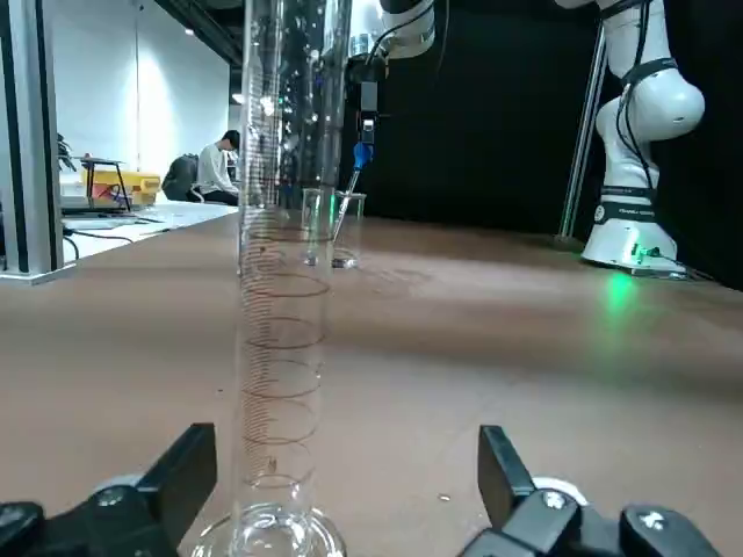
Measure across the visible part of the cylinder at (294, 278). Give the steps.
True span: about 2.6 cm
Opposite edges: (241, 276), (328, 280)
Span in the image = sqrt((328 - 241)^2 + (280 - 276)^2) = 87 px
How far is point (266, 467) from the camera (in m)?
0.148
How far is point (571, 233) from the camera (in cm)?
174.7
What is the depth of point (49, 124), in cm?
48.6
